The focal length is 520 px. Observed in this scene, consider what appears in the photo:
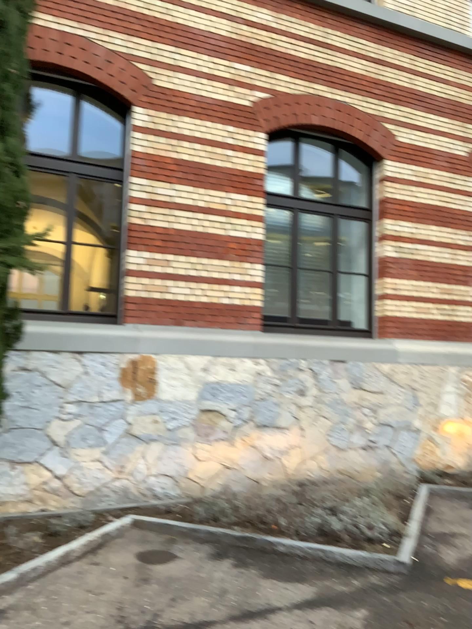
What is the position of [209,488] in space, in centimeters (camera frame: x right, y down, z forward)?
(-24, 167, 483)

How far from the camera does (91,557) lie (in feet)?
12.7

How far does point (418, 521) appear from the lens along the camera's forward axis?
14.2 ft

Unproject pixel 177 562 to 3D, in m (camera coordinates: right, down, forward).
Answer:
(-0.42, 1.84, 3.79)

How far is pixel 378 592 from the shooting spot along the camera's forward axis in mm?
3273

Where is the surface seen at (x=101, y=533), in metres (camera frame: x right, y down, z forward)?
(-1.09, 1.82, 4.24)

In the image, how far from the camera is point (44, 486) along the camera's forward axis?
189 inches

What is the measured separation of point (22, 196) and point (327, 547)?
3370 millimetres

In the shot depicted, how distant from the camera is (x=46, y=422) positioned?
193 inches

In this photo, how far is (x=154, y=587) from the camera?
3348 millimetres

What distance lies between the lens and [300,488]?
4.71m

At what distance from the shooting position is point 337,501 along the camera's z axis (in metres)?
4.50

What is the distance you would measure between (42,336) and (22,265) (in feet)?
5.07

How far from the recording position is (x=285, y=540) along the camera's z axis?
3992mm
